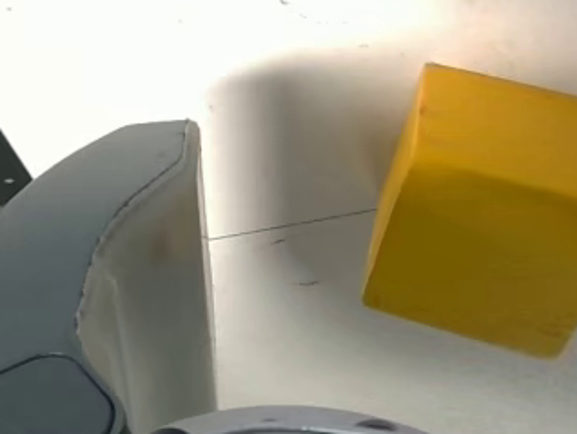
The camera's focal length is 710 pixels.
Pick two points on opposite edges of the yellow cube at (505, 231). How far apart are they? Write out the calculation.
Physical size ≈ 5.3 cm
Edges: (476, 338), (545, 92)
Size in the image = √((545 - 476)² + (338 - 92)²) = 255 px
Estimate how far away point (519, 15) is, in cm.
14.4
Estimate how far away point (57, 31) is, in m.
0.182
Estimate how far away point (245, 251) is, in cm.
20.4
